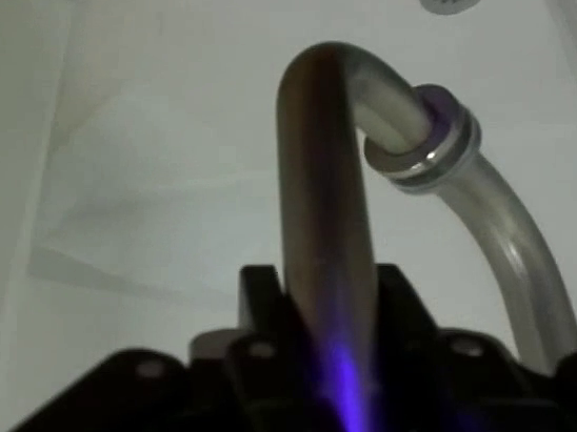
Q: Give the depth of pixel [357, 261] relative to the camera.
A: 14.9cm
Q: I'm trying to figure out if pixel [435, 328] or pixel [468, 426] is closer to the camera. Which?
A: pixel [468, 426]
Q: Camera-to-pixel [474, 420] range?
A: 11.0cm
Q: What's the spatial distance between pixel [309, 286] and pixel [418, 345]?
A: 2.2cm
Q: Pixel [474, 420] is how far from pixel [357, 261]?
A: 4.6cm
